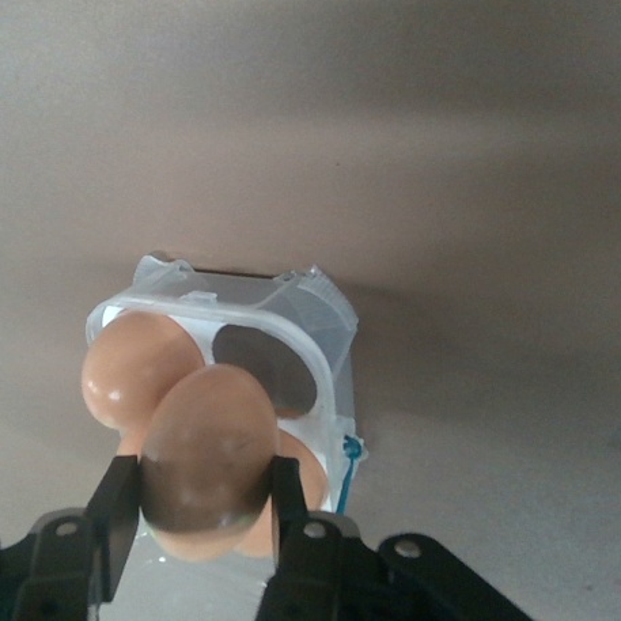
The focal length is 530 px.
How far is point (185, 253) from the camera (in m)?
0.215
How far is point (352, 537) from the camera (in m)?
0.121
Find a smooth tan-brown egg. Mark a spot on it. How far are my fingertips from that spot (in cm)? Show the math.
Where the fingertips would meet: pixel (207, 488), depth ~ 16.4 cm
Smooth tan-brown egg: pixel (144, 352), depth ~ 18.5 cm
Ahead = object depth - fingertip depth = 18.5 - 16.4 = 2.1 cm
Right of the fingertips ~ -2.4 cm
Down from the fingertips ~ -4.0 cm
Total distance = sqrt(ahead**2 + right**2 + down**2) = sqrt(2.1**2 + (-2.4)**2 + (-4.0)**2) = 5.1 cm
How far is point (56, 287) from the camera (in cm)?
26.7
